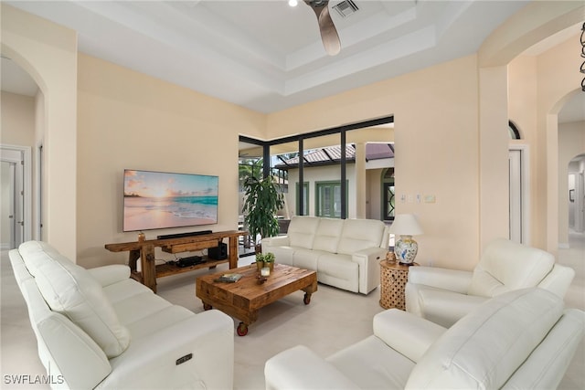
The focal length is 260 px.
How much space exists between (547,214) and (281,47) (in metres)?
5.37

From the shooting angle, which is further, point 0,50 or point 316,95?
point 316,95

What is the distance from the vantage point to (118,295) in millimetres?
2172

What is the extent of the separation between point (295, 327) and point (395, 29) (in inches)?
145

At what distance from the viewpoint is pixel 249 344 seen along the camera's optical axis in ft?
7.39

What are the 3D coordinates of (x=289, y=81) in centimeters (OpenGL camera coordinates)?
(-6, 205, -465)

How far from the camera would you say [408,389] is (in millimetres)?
785

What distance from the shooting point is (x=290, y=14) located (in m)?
3.13

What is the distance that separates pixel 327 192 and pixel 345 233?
3.18 metres

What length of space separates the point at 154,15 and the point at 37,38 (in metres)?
1.15

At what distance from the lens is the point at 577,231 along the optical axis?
27.7 ft

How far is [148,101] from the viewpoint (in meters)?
3.95

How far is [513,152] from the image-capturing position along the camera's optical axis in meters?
4.83

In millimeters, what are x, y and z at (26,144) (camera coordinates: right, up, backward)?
(-5042, 951, -4871)

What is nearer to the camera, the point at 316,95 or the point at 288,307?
the point at 288,307

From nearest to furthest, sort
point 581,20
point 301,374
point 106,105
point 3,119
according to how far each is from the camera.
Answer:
point 301,374, point 581,20, point 106,105, point 3,119

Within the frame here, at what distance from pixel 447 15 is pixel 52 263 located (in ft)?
13.4

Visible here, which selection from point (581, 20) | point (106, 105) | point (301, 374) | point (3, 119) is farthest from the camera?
point (3, 119)

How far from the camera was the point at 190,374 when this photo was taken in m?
1.38

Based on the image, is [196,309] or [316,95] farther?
[316,95]

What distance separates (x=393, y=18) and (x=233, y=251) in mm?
4010

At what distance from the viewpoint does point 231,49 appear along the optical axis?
366 centimetres

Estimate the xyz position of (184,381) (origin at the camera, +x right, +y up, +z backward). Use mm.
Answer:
(-567, -975, -1347)
